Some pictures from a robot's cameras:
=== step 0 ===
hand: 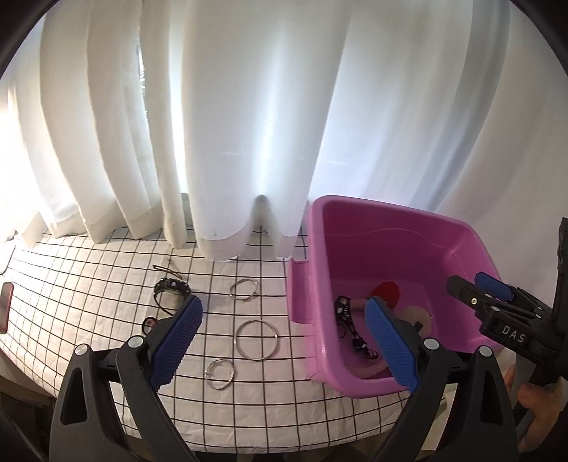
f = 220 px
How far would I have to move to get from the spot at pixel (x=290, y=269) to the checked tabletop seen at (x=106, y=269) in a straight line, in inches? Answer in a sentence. The direct distance between the spot at pixel (x=290, y=269) and the checked tabletop seen at (x=106, y=269) works out to 15.8 inches.
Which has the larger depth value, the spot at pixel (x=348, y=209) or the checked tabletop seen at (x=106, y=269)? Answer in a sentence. Of the spot at pixel (x=348, y=209) and the checked tabletop seen at (x=106, y=269), the one farther from the camera is the checked tabletop seen at (x=106, y=269).
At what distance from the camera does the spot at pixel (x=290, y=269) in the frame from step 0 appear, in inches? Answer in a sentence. The depth at the spot at pixel (x=290, y=269) in the frame from step 0 is 10.0 inches.
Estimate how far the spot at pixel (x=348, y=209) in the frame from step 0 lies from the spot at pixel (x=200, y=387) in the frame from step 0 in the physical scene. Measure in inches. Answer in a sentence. A string stretched from the spot at pixel (x=200, y=387) in the frame from step 0 to the spot at pixel (x=348, y=209) in the frame from step 0 would measure 13.8 inches.
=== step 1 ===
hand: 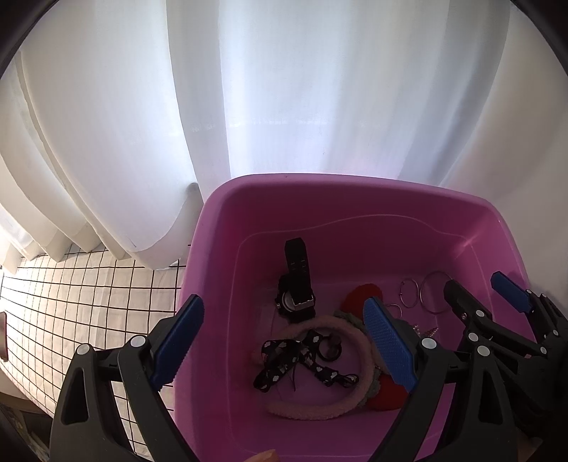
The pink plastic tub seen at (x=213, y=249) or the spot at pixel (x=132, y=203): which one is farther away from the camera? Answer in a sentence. Of the pink plastic tub seen at (x=213, y=249) and the spot at pixel (x=132, y=203), the one farther from the camera is the spot at pixel (x=132, y=203).
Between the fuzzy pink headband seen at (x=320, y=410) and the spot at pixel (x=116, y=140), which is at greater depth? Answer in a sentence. Depth comparison of the fuzzy pink headband seen at (x=320, y=410) and the spot at pixel (x=116, y=140): the farther is the fuzzy pink headband seen at (x=320, y=410).
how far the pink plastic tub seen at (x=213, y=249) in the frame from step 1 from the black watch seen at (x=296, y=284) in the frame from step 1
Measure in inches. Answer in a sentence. The straight-line distance between the pink plastic tub seen at (x=213, y=249) in the frame from step 1 and the black watch seen at (x=296, y=284) in the frame from step 1 is 4.4 inches.
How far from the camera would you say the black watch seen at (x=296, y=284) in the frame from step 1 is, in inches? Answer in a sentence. The camera sees the black watch seen at (x=296, y=284) in the frame from step 1 at a depth of 9.0 inches.
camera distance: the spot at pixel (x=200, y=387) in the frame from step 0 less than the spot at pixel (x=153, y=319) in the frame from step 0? Yes.
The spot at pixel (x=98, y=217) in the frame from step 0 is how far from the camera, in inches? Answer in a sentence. The depth of the spot at pixel (x=98, y=217) in the frame from step 0 is 13.8 inches.
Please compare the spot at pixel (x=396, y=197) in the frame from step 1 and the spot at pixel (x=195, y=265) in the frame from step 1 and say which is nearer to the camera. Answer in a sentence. Between the spot at pixel (x=396, y=197) in the frame from step 1 and the spot at pixel (x=195, y=265) in the frame from step 1, the one more in the foreground is the spot at pixel (x=195, y=265) in the frame from step 1.
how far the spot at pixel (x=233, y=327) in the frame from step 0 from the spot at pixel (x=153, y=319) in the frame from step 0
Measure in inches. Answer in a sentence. Measured in 3D, the distance from the spot at pixel (x=233, y=327) in the frame from step 0 to the spot at pixel (x=153, y=319) in the frame from step 0 is 5.6 inches.
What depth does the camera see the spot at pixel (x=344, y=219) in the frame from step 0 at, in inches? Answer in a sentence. The camera sees the spot at pixel (x=344, y=219) in the frame from step 0 at a depth of 12.2 inches.
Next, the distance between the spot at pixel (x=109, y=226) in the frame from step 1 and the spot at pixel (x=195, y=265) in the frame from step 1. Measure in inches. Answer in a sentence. Between the spot at pixel (x=109, y=226) in the frame from step 1 and the spot at pixel (x=195, y=265) in the frame from step 1, the distance is 7.6 inches.
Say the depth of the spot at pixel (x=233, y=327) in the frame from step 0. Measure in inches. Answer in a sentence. The distance from the camera to the spot at pixel (x=233, y=327) in the frame from step 0 is 13.3 inches.
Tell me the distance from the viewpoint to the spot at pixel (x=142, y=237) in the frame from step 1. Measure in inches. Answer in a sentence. Seen from the camera, the spot at pixel (x=142, y=237) in the frame from step 1 lies at a depth of 9.8 inches.
